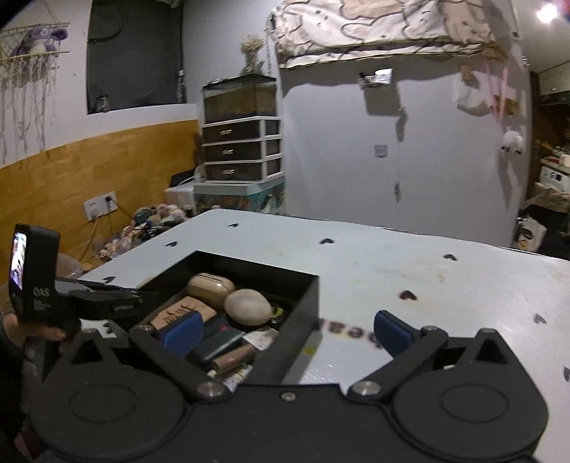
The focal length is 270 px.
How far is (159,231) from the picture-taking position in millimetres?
967

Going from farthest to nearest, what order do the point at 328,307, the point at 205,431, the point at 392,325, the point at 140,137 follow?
the point at 140,137 > the point at 328,307 > the point at 392,325 > the point at 205,431

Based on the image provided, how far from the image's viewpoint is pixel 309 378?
0.821 feet

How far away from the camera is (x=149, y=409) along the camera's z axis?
0.044m

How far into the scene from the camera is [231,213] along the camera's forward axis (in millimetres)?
756

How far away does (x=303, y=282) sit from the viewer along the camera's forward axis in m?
0.314

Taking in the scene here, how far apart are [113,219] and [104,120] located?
1.530 ft

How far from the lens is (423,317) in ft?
1.034

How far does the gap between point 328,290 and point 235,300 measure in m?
0.153

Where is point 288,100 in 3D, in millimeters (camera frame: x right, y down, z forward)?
(-13, -688, 1111)

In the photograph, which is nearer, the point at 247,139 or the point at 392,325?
the point at 392,325

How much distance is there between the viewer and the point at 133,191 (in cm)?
109.0

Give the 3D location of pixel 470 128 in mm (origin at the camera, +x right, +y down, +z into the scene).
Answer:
(717, -476, 800)

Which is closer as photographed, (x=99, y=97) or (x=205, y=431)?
(x=205, y=431)

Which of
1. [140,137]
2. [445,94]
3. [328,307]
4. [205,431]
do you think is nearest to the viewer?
[205,431]

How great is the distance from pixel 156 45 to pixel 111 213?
3.226ft

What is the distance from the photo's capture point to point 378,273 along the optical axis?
423 mm

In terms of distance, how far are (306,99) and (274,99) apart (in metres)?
0.152

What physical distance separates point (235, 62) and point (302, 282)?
131.1cm

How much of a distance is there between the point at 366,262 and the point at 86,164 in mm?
1136

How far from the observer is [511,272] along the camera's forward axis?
1.235 feet

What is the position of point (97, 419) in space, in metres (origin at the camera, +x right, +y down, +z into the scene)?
(-0.041, 0.037, 0.036)
